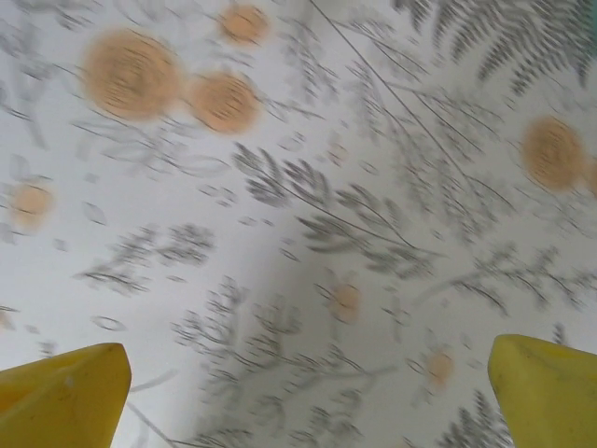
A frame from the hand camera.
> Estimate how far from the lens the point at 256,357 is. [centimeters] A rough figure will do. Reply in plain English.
By my estimate, the point at 256,357 is 16 centimeters from the camera.
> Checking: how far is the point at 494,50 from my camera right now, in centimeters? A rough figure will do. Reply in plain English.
The point at 494,50 is at a depth of 19 centimeters.
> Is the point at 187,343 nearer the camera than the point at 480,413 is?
Yes
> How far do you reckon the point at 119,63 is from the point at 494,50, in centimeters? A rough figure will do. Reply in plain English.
The point at 494,50 lies at a distance from the point at 119,63 of about 19 centimeters.
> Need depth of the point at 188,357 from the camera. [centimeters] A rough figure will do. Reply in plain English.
The point at 188,357 is at a depth of 15 centimeters.
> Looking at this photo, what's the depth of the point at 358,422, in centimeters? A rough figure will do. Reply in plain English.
From where the picture was taken, the point at 358,422 is about 17 centimeters away.
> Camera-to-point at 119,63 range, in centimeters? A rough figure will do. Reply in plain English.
Looking through the camera, the point at 119,63 is about 16 centimeters away.
